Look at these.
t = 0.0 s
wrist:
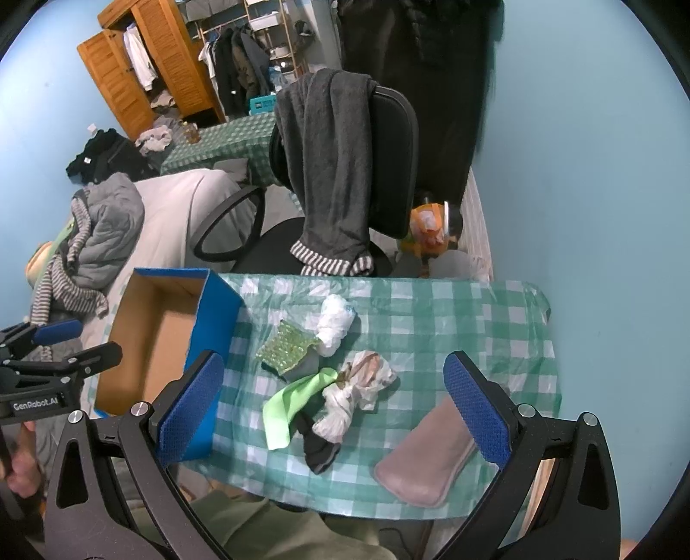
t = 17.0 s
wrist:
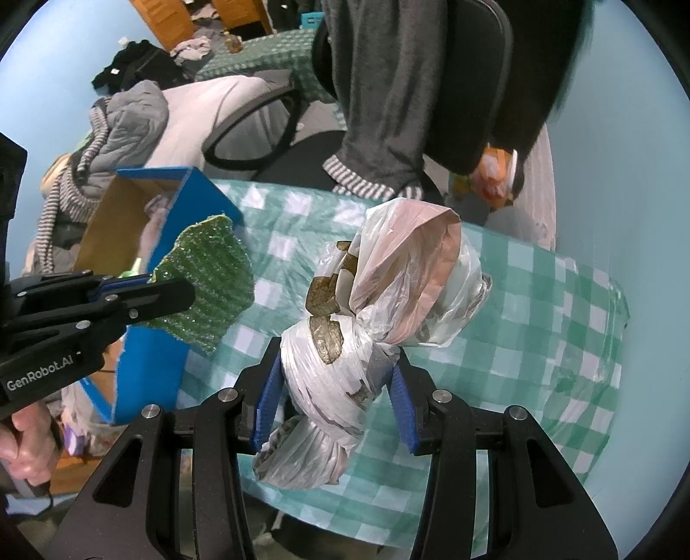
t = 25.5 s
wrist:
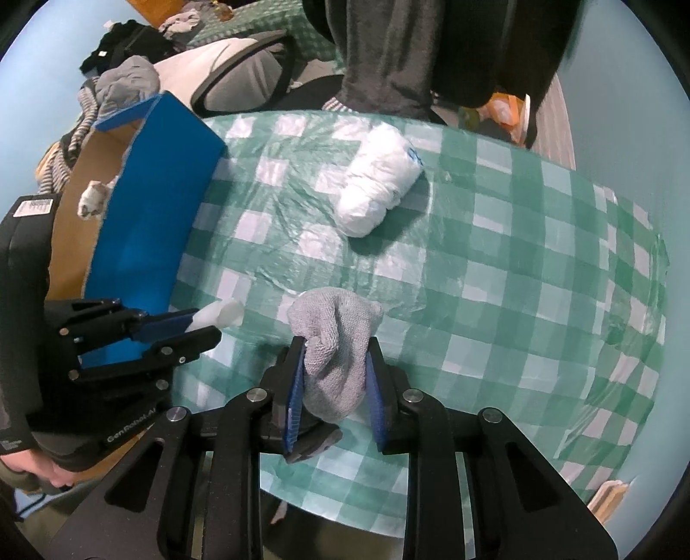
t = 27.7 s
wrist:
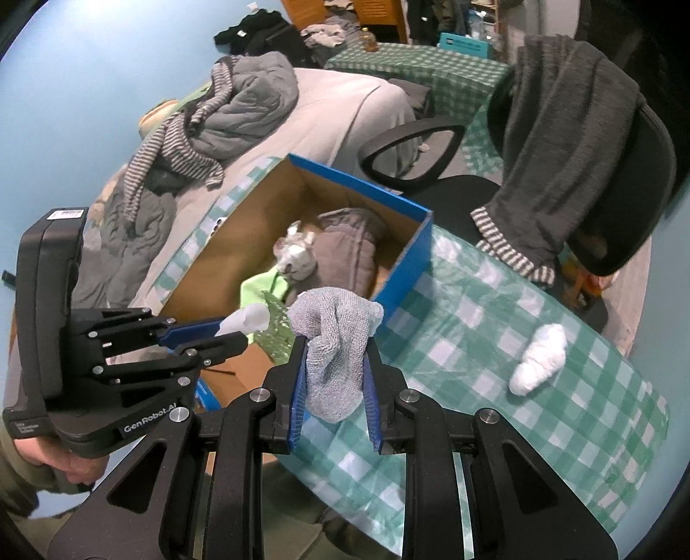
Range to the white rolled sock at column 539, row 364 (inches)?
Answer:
about 8.4 inches
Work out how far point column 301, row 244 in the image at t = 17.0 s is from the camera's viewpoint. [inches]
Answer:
about 12.3 inches
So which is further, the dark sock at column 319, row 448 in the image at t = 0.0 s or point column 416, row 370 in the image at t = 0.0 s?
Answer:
point column 416, row 370 in the image at t = 0.0 s
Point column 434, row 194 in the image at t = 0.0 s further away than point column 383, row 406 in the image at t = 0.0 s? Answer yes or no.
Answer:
yes
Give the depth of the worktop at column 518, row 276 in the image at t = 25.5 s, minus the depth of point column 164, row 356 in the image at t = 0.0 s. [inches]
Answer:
-10.7 inches
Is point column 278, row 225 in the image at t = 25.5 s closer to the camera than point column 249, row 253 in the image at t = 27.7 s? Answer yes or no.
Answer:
yes
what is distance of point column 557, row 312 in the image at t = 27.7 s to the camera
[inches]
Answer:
about 10.1 inches
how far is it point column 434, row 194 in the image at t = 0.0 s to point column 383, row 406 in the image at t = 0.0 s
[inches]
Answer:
about 41.3 inches
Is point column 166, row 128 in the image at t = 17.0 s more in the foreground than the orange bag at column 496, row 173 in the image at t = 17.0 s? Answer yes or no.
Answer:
no
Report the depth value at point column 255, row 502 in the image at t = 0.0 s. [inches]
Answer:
about 11.6 inches
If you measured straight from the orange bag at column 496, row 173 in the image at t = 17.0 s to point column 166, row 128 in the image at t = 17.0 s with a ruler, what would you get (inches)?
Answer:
about 53.5 inches
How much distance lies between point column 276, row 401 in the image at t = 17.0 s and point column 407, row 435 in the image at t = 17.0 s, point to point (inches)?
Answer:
about 1.9 inches
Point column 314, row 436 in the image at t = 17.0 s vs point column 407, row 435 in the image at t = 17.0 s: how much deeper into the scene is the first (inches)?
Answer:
about 0.9 inches
